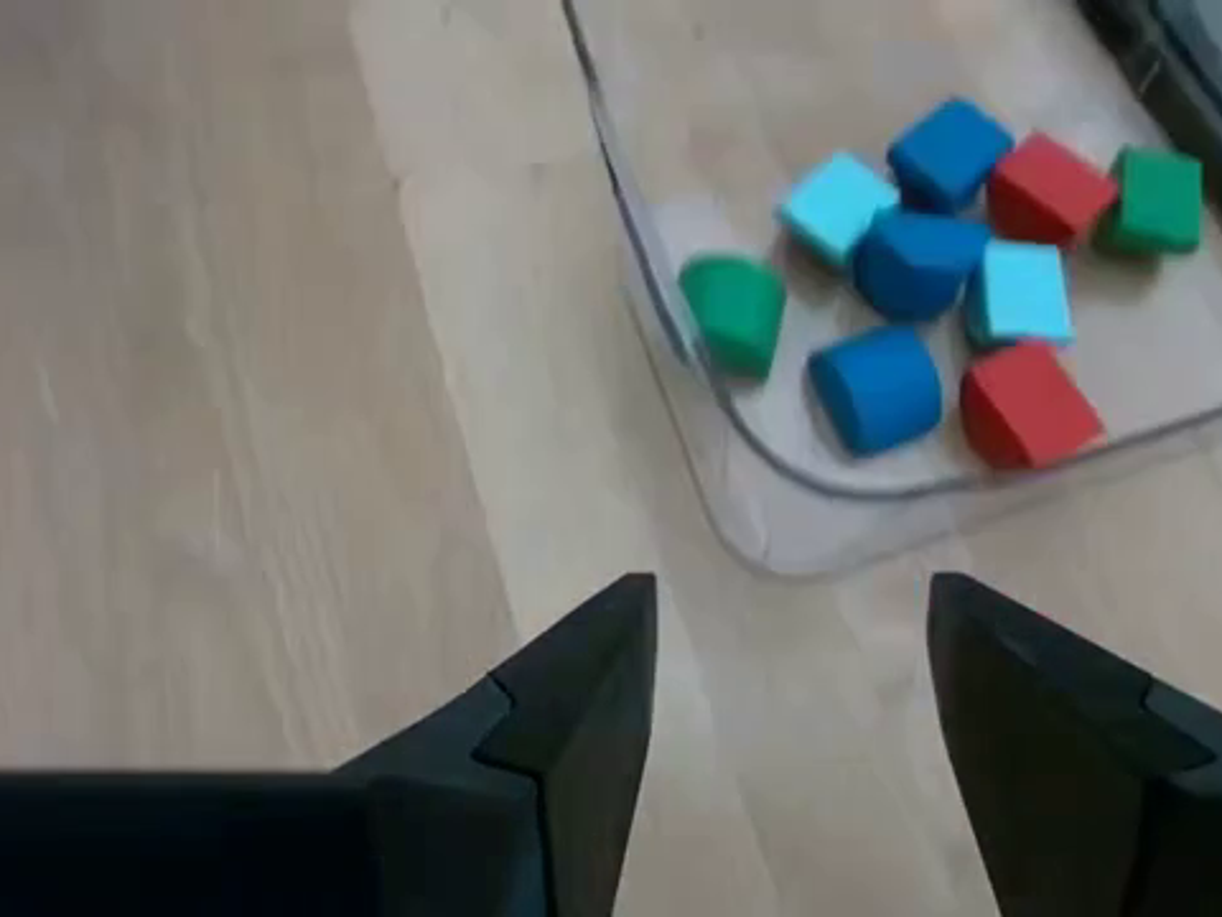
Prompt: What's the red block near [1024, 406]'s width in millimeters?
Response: The real width of the red block near [1024, 406] is roughly 37 millimeters.

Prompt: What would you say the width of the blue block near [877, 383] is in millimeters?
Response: The real width of the blue block near [877, 383] is roughly 37 millimeters.

